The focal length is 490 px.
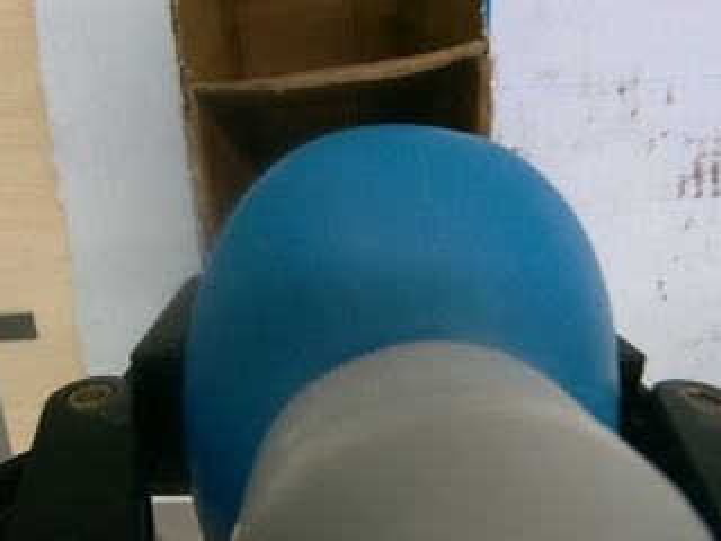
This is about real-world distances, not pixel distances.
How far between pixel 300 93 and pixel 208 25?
0.055 m

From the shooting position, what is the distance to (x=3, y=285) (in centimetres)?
34.2

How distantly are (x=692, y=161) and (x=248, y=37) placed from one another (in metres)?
0.304

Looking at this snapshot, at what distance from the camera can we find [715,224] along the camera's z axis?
1.180ft

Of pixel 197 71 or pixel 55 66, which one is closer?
pixel 197 71

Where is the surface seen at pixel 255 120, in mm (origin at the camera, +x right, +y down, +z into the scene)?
(-67, -95, 304)

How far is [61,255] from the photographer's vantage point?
1.109 ft

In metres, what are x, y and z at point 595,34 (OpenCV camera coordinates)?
(0.149, -0.151, 0.326)

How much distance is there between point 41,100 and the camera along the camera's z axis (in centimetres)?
31.3

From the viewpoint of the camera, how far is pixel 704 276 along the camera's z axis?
0.367 meters

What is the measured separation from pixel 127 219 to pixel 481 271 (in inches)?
12.18

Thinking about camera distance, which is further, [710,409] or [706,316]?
[706,316]

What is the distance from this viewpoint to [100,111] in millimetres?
310

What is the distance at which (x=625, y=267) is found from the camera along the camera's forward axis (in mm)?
361

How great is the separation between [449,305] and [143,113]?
0.999 ft

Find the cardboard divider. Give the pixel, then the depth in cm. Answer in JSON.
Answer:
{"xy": [334, 80], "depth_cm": 16.2}

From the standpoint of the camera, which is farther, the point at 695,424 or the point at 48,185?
the point at 48,185

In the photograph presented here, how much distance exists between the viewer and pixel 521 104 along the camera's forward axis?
13.06 inches

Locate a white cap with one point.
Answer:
(447, 451)
